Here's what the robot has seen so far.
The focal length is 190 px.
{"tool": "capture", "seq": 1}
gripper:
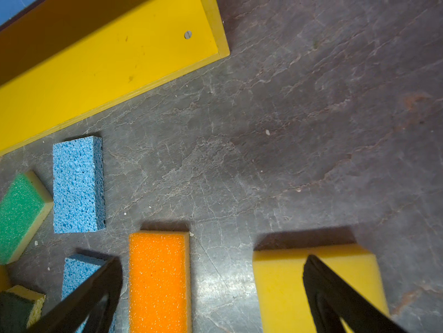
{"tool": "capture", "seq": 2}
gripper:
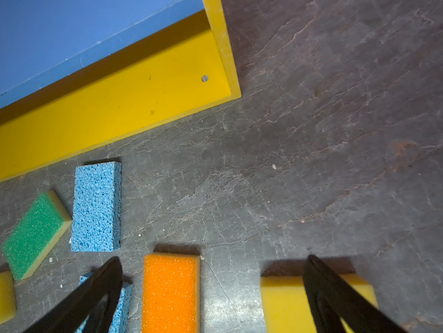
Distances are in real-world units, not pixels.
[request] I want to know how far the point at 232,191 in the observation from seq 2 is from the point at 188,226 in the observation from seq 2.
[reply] That's roughly 7.4 cm.
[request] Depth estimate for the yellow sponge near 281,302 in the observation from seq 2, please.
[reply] The depth is 18.7 cm.
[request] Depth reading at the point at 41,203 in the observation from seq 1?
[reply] It's roughly 25.3 cm from the lens.
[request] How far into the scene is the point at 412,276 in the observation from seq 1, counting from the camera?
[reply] Depth: 17.6 cm.
